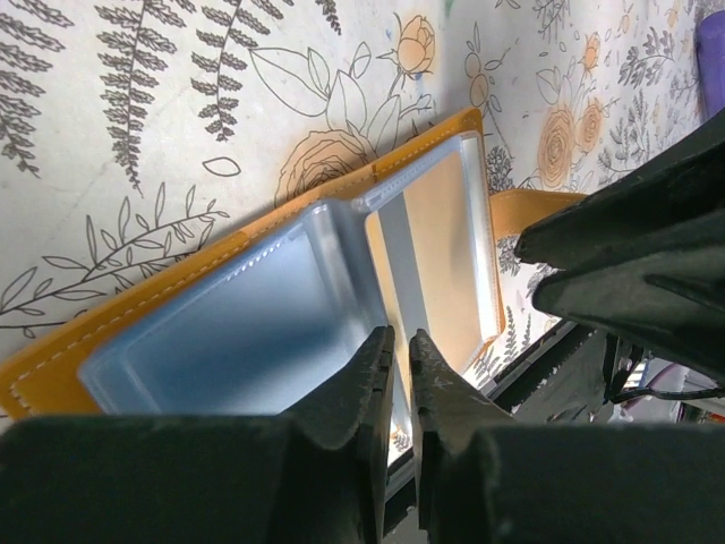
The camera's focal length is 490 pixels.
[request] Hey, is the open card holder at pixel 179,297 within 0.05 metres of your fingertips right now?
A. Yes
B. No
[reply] B
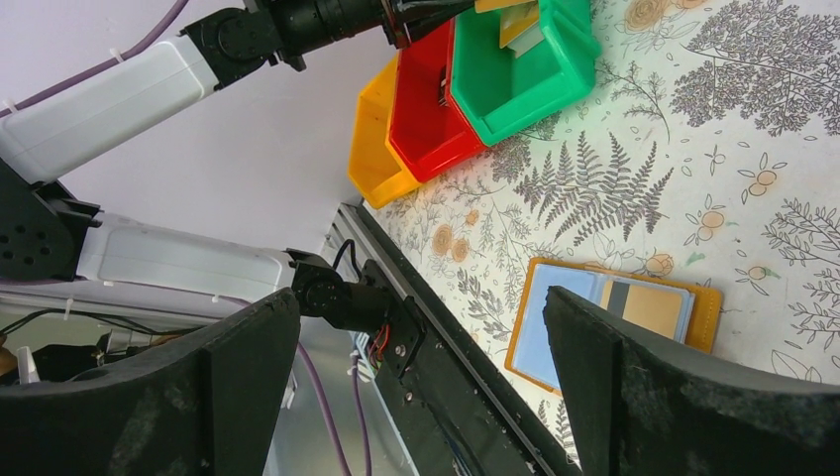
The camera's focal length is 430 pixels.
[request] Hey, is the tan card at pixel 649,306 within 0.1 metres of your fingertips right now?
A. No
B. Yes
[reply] A
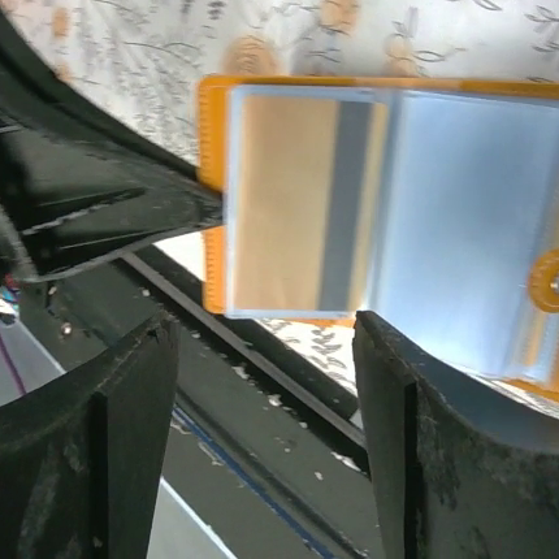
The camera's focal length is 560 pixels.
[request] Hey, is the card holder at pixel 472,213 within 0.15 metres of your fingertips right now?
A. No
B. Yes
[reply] B
